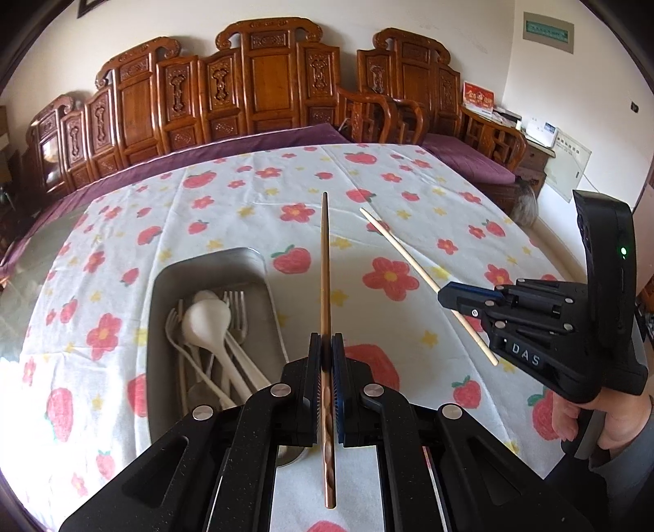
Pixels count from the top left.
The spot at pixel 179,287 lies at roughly 25.0 centimeters from the camera.
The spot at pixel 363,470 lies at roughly 16.2 centimeters from the camera.
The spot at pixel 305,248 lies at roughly 33.4 centimeters from the camera.
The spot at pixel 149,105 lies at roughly 78.0 centimeters from the camera.
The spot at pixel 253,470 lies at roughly 4.6 centimeters from the camera.
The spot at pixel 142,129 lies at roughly 83.5 centimeters from the camera.
